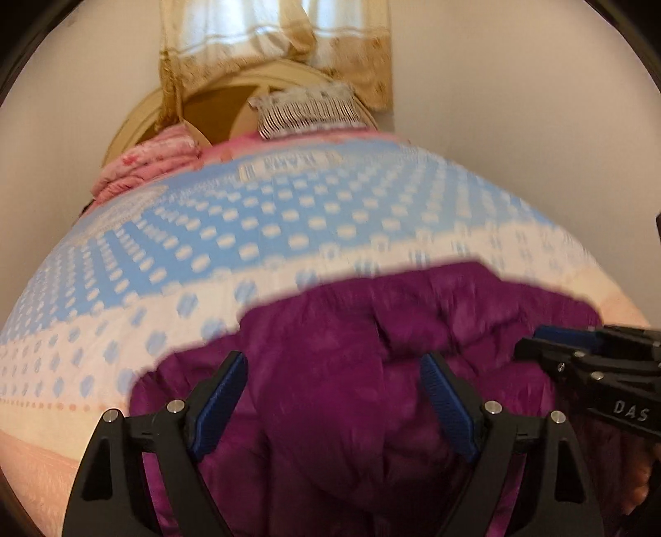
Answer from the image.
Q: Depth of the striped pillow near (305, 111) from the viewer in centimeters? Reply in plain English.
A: The striped pillow near (305, 111) appears at a camera distance of 107.9 centimeters.
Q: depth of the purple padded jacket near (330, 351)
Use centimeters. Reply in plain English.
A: The camera is separated from the purple padded jacket near (330, 351) by 19.1 centimeters.
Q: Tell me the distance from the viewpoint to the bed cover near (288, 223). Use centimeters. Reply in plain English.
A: The bed cover near (288, 223) appears at a camera distance of 39.8 centimeters.
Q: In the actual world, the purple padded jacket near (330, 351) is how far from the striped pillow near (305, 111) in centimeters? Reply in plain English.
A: The direct distance between the purple padded jacket near (330, 351) and the striped pillow near (305, 111) works out to 129.9 centimeters.
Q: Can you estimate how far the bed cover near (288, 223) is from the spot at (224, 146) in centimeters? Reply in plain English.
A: The distance from the spot at (224, 146) to the bed cover near (288, 223) is 107.3 centimeters.
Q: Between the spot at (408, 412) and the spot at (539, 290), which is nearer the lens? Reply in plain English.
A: Comparing the spot at (539, 290) and the spot at (408, 412), the smaller distance from the camera belongs to the spot at (408, 412).
